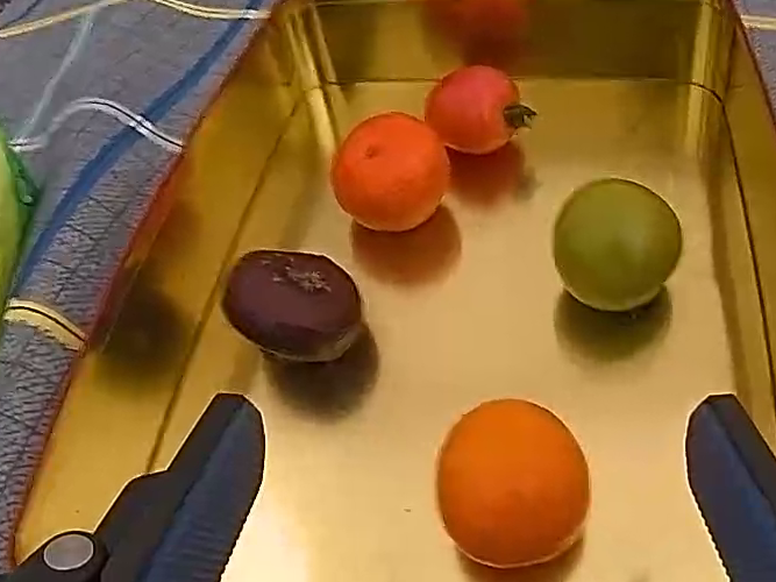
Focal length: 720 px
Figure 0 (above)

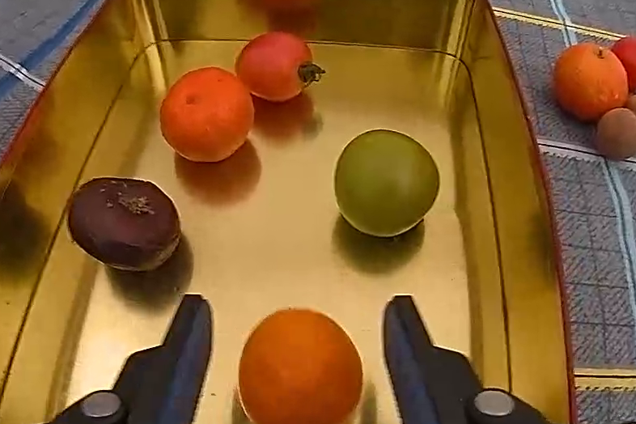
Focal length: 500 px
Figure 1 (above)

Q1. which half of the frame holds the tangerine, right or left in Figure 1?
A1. Left.

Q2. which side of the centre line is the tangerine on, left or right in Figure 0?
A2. Right.

